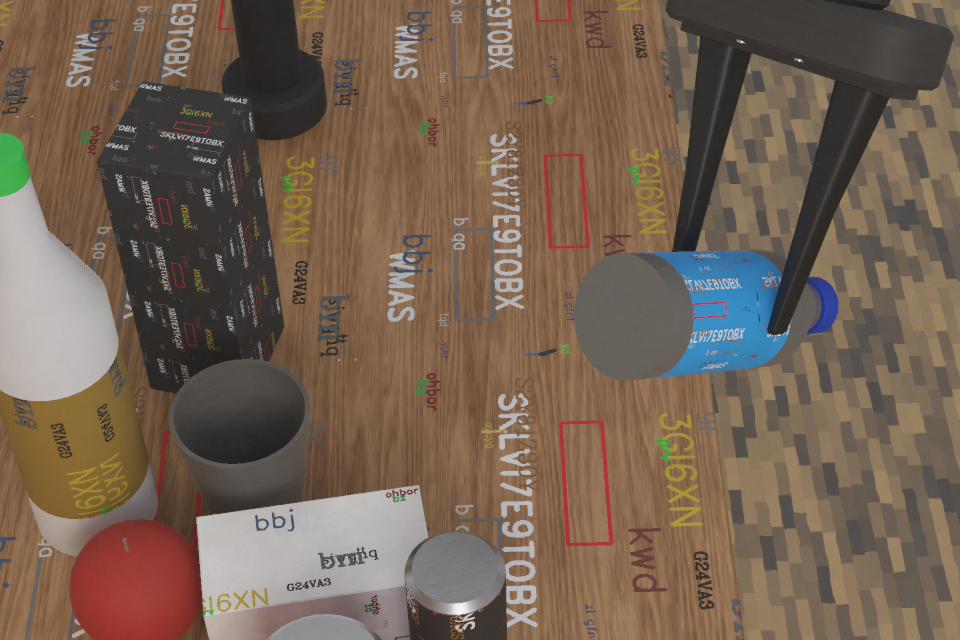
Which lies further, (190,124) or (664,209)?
(664,209)

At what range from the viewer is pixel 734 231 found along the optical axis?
231.1 centimetres

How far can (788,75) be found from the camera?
251.5 cm

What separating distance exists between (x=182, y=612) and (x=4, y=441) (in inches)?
8.60

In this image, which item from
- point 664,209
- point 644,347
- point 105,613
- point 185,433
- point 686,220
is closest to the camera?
point 644,347

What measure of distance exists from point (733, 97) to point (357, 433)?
0.399 m

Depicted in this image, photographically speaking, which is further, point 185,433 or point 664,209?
point 664,209

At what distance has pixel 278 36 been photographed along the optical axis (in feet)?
4.321

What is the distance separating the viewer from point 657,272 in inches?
32.34

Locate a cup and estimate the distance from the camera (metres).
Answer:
[243,431], 1.136 metres

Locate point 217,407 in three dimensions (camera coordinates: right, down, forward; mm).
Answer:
(-162, 54, 1116)

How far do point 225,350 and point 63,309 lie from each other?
0.632 feet

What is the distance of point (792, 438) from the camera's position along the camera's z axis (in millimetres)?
2082

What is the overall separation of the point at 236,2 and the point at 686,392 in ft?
1.405

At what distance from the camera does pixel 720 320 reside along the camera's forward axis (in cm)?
84.2

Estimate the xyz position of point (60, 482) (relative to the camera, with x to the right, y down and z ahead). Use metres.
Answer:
(-0.245, 0.095, 1.059)

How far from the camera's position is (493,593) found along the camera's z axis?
935 mm

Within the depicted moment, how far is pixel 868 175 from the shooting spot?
93.54 inches
